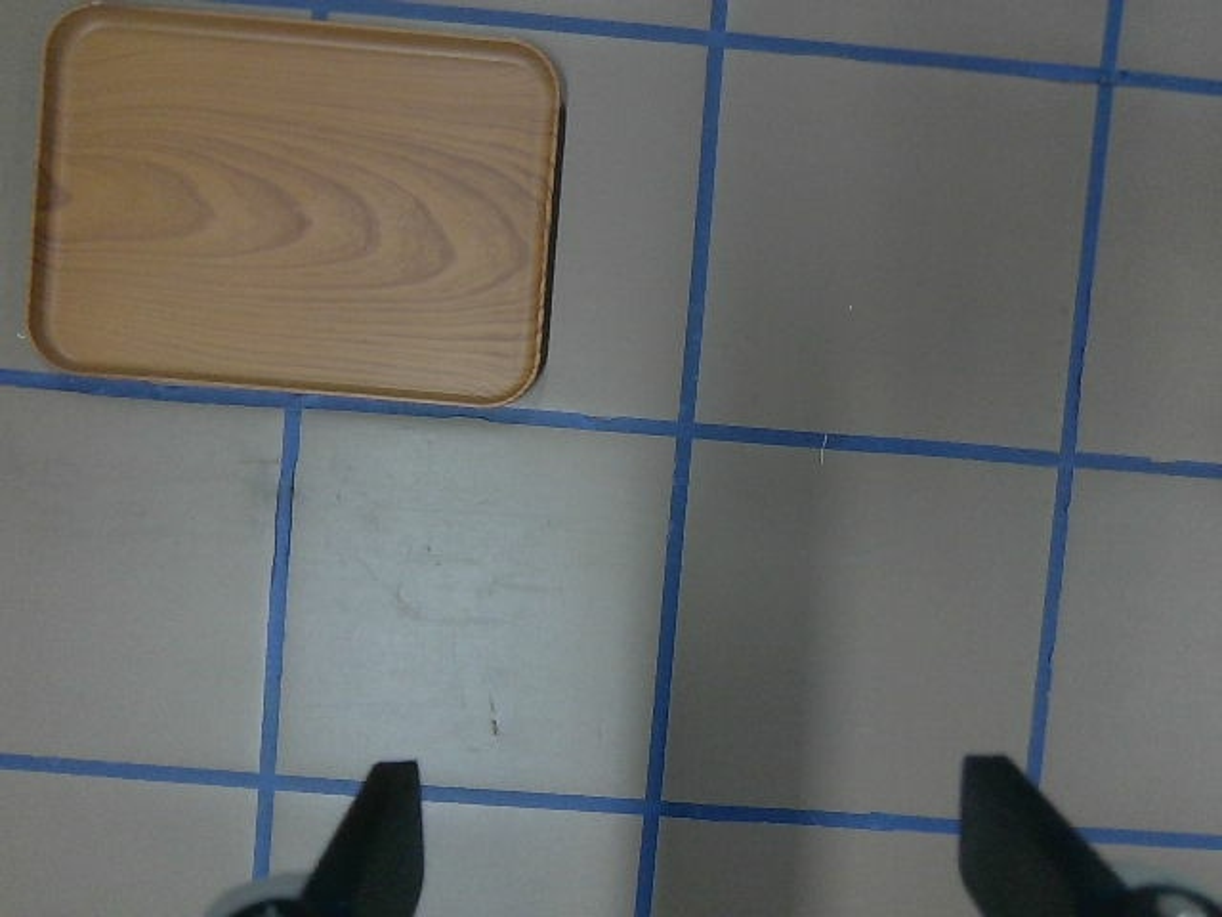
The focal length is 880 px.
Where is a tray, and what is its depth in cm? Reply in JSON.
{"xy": [291, 205], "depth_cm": 53.5}
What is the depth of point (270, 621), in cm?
54.6
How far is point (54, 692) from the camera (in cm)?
54.4
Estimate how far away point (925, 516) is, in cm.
55.3
